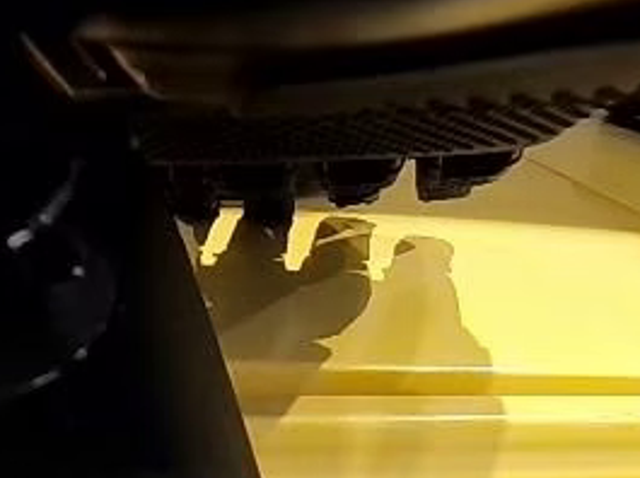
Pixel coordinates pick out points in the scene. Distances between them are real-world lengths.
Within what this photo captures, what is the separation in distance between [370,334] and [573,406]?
0.039 metres

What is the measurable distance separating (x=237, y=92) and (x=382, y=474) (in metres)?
0.081

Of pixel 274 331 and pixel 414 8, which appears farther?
pixel 274 331

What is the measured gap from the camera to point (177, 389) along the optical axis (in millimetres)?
62

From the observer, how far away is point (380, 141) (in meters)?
0.074

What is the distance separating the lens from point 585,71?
2.47 inches

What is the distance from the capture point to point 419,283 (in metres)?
0.158

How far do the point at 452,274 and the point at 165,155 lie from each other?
10.7 cm

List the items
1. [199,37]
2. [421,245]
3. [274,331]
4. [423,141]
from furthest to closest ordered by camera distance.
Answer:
[421,245]
[274,331]
[423,141]
[199,37]

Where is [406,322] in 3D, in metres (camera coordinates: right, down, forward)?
(0.017, 0.016, 0.138)

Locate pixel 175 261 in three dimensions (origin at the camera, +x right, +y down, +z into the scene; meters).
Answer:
(-0.013, 0.002, 0.064)

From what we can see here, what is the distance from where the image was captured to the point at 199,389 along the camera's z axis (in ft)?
0.211

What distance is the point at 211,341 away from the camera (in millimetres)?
68

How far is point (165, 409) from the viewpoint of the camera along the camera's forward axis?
6.1 cm

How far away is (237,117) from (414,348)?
74 millimetres

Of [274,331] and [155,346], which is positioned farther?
[274,331]

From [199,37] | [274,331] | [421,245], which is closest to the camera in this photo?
[199,37]

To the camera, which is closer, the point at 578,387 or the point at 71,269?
the point at 71,269

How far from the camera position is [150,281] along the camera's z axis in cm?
6.1

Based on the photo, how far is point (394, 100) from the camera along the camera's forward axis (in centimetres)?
6.4

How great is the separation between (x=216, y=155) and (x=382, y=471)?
69 mm

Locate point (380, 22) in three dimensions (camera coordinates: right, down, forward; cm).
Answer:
(0.4, -1.5, 5.5)
